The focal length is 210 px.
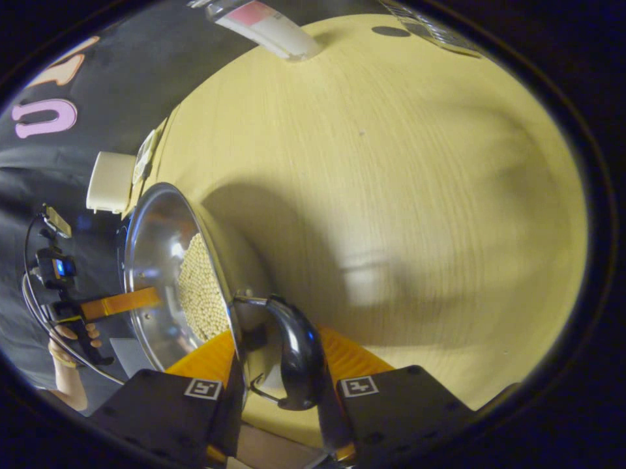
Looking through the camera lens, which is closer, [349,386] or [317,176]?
[349,386]

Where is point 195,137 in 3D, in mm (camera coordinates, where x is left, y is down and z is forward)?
(188, -190, 276)

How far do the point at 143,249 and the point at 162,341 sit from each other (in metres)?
0.161

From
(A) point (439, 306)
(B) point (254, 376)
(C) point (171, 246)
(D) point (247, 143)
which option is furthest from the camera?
(C) point (171, 246)

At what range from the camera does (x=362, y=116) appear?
0.476 ft

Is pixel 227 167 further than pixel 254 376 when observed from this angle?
Yes

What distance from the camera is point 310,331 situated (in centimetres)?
8.3

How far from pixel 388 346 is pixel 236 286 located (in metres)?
0.119

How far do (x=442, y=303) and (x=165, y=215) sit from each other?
0.284m

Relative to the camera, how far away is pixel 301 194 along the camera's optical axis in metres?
0.171

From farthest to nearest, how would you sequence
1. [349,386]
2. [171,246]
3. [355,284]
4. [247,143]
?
[171,246] > [247,143] > [355,284] > [349,386]

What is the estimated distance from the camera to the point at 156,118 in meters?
0.382

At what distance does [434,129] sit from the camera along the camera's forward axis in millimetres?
117

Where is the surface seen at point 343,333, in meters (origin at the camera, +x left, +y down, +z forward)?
(-0.027, 0.086, 0.145)

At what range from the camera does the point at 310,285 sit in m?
0.163

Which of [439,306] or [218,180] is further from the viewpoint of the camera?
[218,180]

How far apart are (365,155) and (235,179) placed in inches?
5.68

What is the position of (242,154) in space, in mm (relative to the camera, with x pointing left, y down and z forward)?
(77, -105, 212)

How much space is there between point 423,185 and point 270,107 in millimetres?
187

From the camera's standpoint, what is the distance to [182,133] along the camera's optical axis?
31.1 centimetres

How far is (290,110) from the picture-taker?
7.13 inches

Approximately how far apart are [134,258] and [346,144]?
1.020 feet

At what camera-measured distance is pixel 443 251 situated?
0.117 metres
